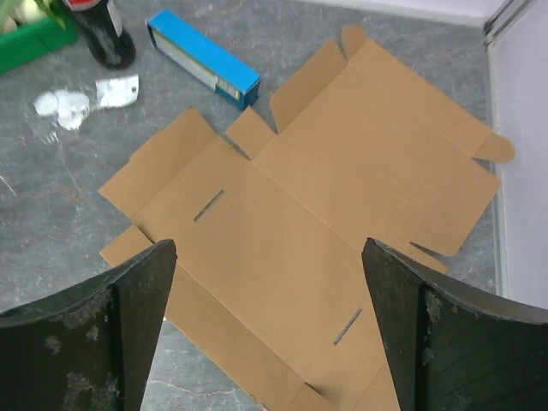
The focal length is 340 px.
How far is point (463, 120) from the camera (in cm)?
54.6
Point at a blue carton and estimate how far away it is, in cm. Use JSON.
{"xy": [204, 59], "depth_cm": 48.3}
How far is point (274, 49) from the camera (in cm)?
55.5
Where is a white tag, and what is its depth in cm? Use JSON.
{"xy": [115, 16], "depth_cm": 44.9}
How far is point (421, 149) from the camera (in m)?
0.528
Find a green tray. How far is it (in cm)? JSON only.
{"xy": [32, 40], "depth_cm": 48.6}
